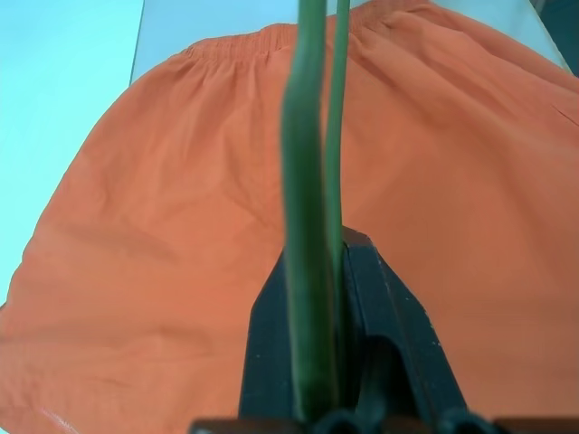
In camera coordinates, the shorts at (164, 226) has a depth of 26.3 cm.
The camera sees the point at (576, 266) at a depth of 18.0 cm.
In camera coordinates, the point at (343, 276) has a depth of 7.2 cm.
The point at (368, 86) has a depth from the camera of 26.5 cm.
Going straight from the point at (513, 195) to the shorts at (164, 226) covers 23.0 cm.
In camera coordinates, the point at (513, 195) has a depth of 20.2 cm.
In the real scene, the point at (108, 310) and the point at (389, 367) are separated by 24.6 cm, point to point.
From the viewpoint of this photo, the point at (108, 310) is 25.4 cm away.
